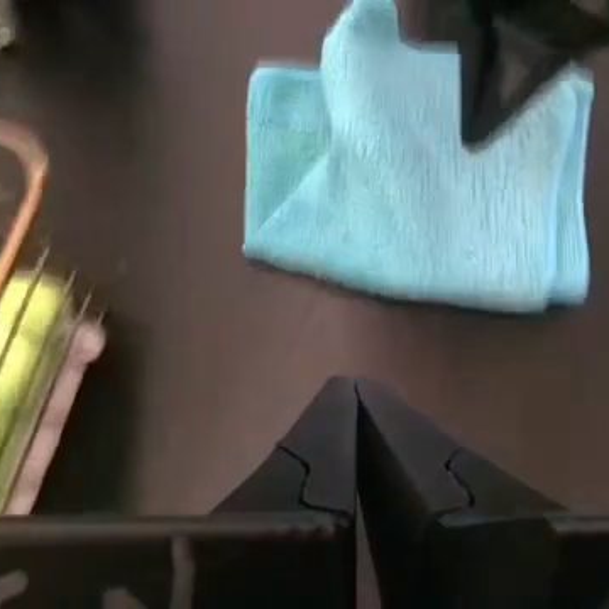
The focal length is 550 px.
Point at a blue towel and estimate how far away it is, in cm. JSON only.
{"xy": [406, 217], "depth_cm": 26.8}
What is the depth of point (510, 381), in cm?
25.3
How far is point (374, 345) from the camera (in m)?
0.264
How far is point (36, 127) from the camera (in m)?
0.320
